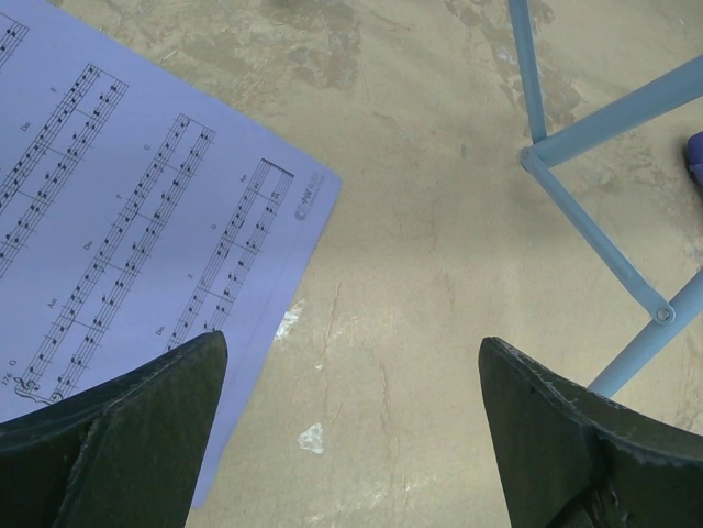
Query: Distance from camera to the spot at pixel <700, 400>: does it exceed 9.5 inches? Answer yes or no.
Result: Yes.
Query: Check which of the spot at pixel <115, 229> and the spot at pixel <394, 185> is farther from the camera.
Result: The spot at pixel <394, 185>.
Query: Between the spot at pixel <136, 216> and the spot at pixel <610, 84>, how much farther out is the latter? Roughly is fine.
Result: 7 inches.
Query: Find the depth of the spot at pixel <370, 494>. Roughly is fine.
Result: 11 inches.
